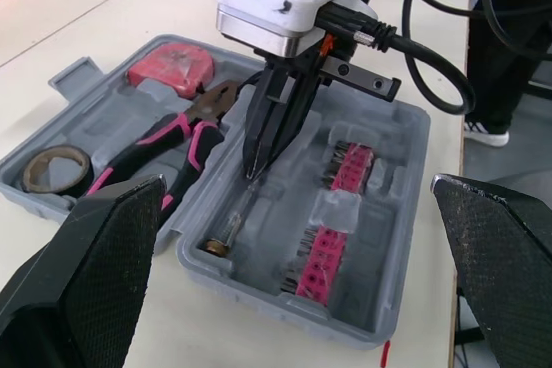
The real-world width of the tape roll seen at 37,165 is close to 43mm.
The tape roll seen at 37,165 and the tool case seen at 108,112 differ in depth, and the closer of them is the tape roll.
